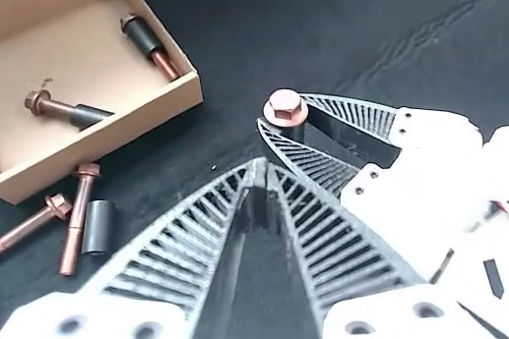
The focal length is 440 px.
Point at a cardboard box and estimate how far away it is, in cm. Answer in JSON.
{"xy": [182, 94], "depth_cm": 35.4}
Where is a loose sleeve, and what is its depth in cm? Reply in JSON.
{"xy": [97, 225], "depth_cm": 31.5}
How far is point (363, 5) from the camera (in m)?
0.451
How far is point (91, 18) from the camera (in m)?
0.415
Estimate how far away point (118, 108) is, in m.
0.373
